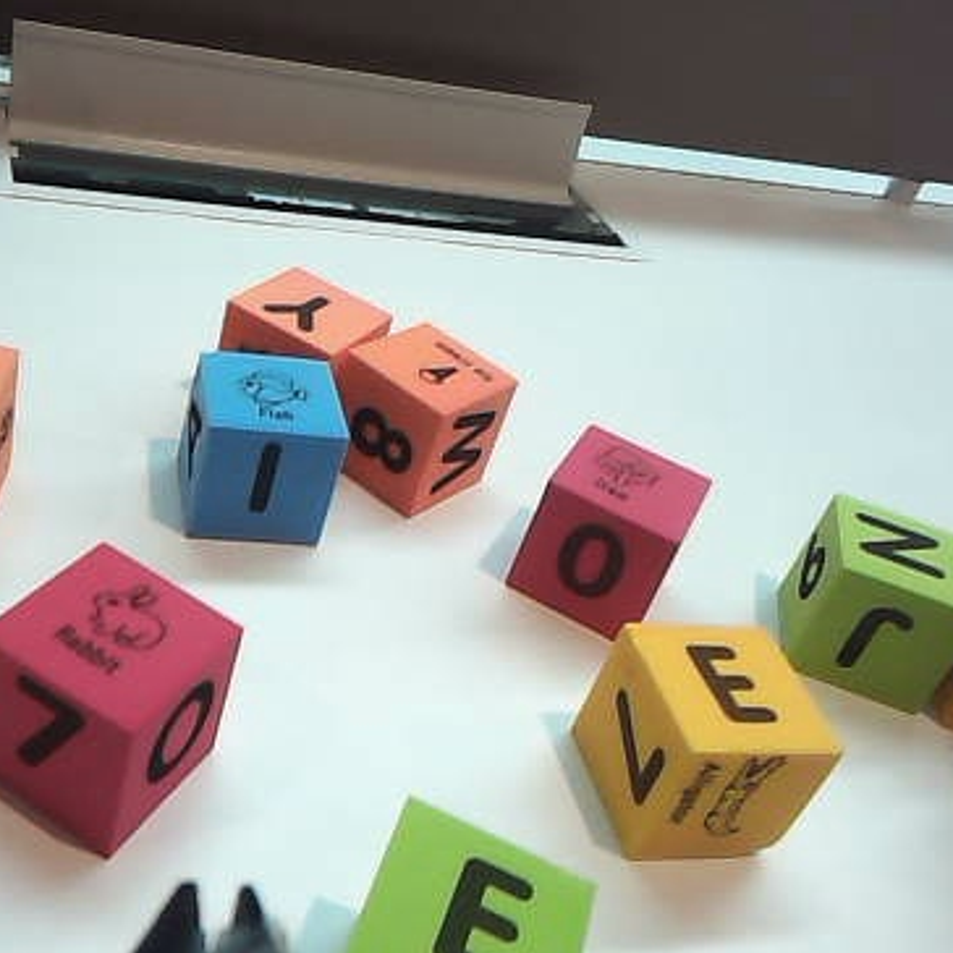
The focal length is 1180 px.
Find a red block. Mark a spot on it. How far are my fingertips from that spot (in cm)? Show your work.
Where the fingertips would meet: pixel (212, 932), depth ≈ 9.5 cm
Red block: pixel (106, 668), depth ≈ 30.3 cm
Forward = object depth − fingertip depth = 30.3 − 9.5 = 20.8 cm
Right of the fingertips ≈ -4.8 cm
Down from the fingertips ≈ 1.6 cm
Distance = √(forward² + right² + down²) = √(20.8² + (-4.8)² + 1.6²) = 21.4 cm
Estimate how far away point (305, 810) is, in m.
0.344
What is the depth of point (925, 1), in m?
0.828
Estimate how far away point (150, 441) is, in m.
0.471
